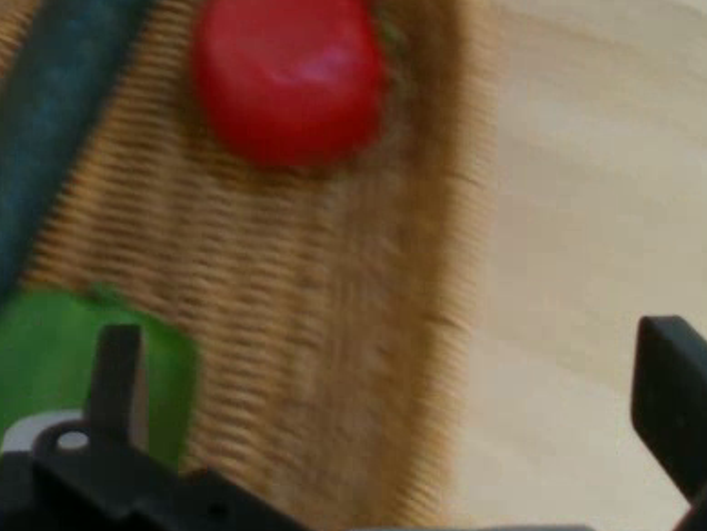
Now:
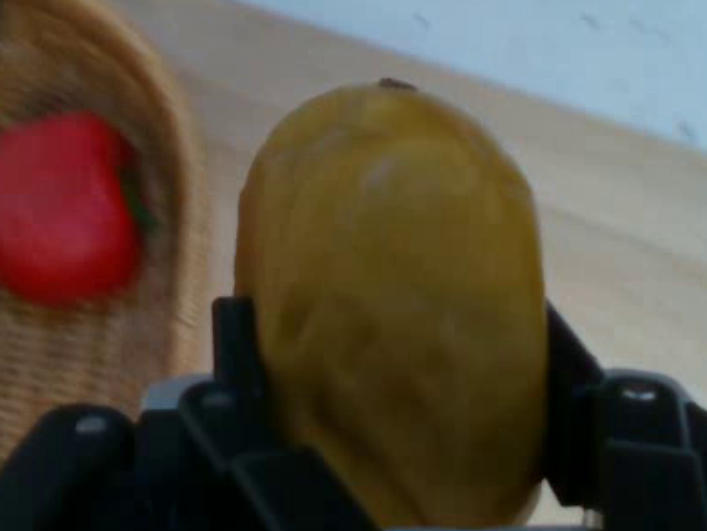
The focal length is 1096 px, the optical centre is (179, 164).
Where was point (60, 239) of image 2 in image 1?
[304, 87]
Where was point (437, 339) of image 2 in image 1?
out of view
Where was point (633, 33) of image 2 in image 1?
out of view
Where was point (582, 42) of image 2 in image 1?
out of view
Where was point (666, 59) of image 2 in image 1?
out of view
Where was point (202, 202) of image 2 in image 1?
[481, 47]
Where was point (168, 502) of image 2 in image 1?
moved
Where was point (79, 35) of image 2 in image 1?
out of view
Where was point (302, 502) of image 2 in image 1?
on the gripper
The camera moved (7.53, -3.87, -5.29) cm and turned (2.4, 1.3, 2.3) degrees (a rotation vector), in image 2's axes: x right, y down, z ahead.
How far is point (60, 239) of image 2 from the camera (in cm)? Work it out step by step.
Same point in image 1: (304, 87)
Lens distortion: small
With the camera's turn undone = (304, 87) rotated by (-2.4, -1.3, -2.3) degrees = (276, 129)
Parallax in x = 276 - 60 = 216 px
Pixels from centre = 276 - 179 = 97 px
Depth = (focal length · move right - pixels from centre · move ahead) / parallax = (1096 · 7.53 - 97 · (-5.29)) / 216 = (8252.88 - (-513.13)) / 216 = 8766.01 / 216 = 40.6 cm
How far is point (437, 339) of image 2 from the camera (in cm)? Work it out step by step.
Same point in image 1: out of view, so can't triangulate
Depth ≈ 14.6 cm
